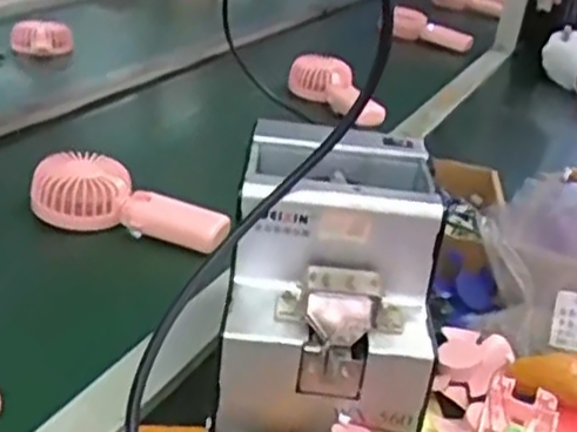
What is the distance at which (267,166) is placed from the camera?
560 mm

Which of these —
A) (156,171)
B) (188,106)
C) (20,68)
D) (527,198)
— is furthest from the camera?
(156,171)

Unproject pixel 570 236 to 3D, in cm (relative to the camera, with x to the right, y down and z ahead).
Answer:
(21.4, 1.6, 61.5)

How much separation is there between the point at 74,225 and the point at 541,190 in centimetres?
39.4

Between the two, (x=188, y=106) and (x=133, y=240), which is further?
(x=188, y=106)

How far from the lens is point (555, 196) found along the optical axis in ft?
1.93

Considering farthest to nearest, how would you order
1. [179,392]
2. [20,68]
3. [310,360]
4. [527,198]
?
1. [20,68]
2. [527,198]
3. [179,392]
4. [310,360]

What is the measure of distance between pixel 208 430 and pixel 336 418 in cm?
7.9

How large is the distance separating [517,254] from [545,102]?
650 millimetres

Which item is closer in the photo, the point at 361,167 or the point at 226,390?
the point at 226,390

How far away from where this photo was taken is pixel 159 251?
0.73m

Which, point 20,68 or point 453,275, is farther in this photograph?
point 20,68

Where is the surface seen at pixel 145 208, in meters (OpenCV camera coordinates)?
(-0.126, -0.007, 0.719)

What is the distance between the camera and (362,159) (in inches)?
21.89

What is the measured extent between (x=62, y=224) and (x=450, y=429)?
38.4 cm

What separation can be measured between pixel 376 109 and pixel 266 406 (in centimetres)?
60.5

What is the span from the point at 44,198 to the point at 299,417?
344 millimetres

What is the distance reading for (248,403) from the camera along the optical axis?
48.9 cm

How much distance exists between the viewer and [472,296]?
620mm

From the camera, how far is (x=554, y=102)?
1.21 metres

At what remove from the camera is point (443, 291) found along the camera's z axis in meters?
0.62

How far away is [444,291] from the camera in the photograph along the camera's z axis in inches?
24.43

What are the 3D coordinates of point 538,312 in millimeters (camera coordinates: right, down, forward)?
(185, 72, 601)
